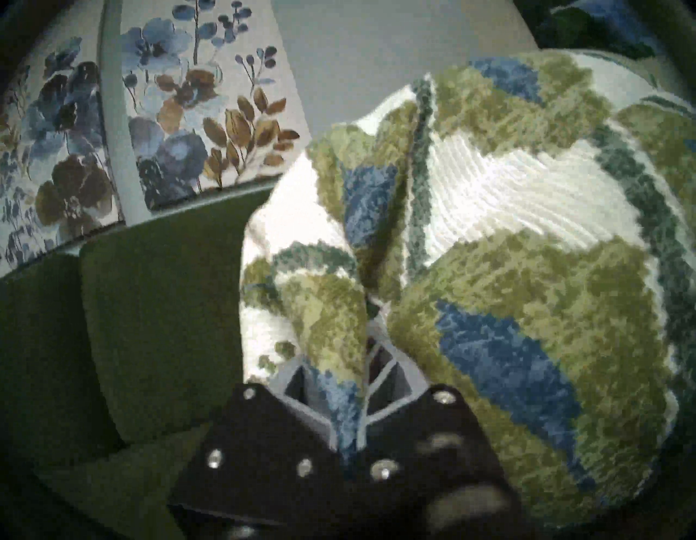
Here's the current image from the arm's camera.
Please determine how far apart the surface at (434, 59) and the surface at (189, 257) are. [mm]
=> about 1449 mm
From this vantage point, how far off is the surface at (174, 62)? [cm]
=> about 76.8 cm
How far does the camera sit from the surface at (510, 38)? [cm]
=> about 113.3 cm
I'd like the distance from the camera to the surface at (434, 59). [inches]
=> about 46.8 in
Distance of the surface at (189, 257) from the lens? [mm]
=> about 506 mm
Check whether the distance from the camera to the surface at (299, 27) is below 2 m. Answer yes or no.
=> yes
